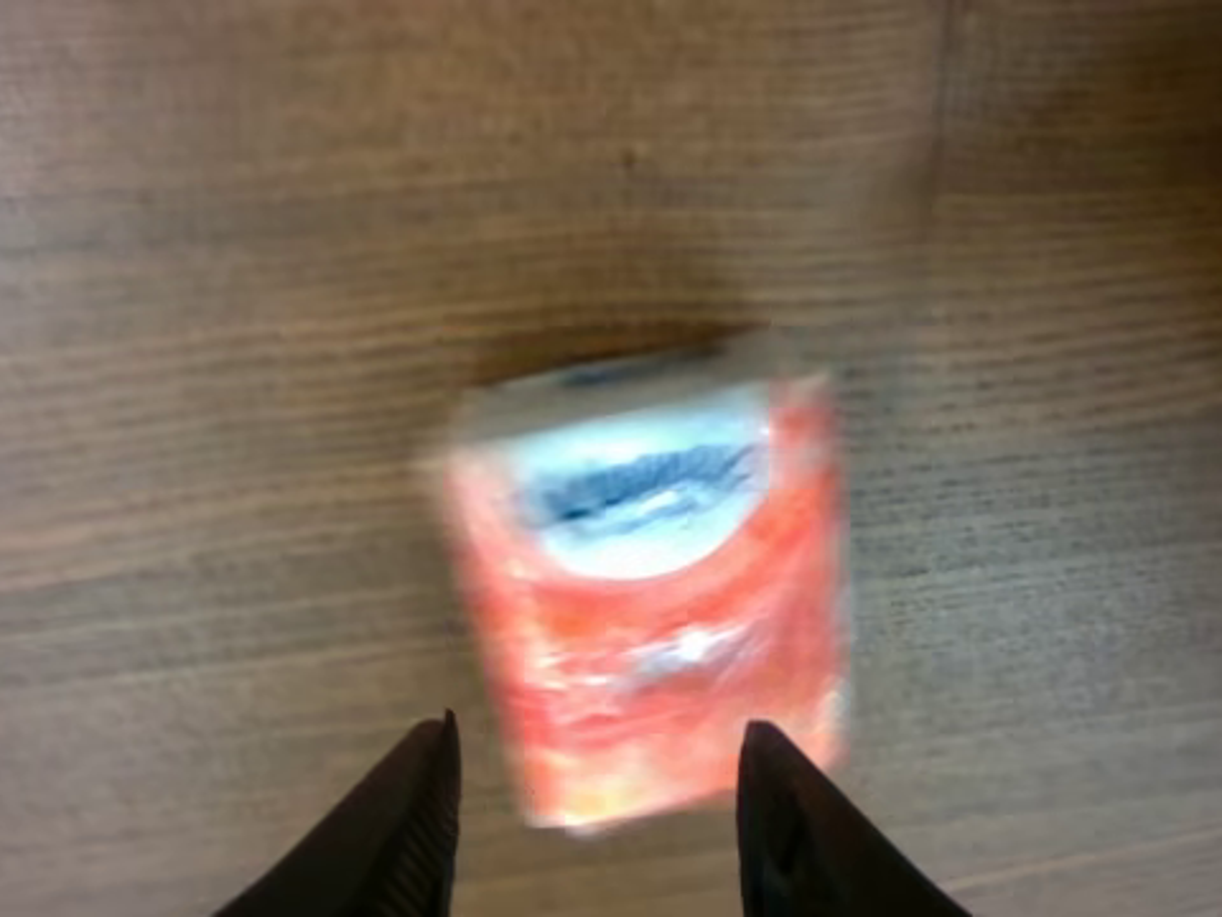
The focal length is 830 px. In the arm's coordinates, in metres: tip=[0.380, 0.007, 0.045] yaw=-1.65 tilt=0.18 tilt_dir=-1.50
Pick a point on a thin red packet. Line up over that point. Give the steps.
Thin red packet: at (642, 467)
Going straight down, the gripper lands at: (558, 605)
Gap right in the picture ≈ 0.012 m
Gap up in the picture ≈ 0.022 m
Picture right, in the arm's axes = (cos(yaw), sin(yaw)) = (cos(-1.65), sin(-1.65)) = (-0.079, -0.997)
Picture up, in the arm's axes = (-sin(yaw), cos(yaw)) = (0.997, -0.079)
Move = gap right × picture right + gap up × picture up = 0.012 × (-0.079, -0.997) + 0.022 × (0.997, -0.079) = (0.021, -0.014) m
Target = tip + move = (0.380, 0.007) + (0.021, -0.014) = (0.401, -0.007) m
Length of the move = √(0.021² + (-0.014)²) = 0.025 m
Lined up already (within 0.02 m)? 0.025 ≥ 0.02, so no
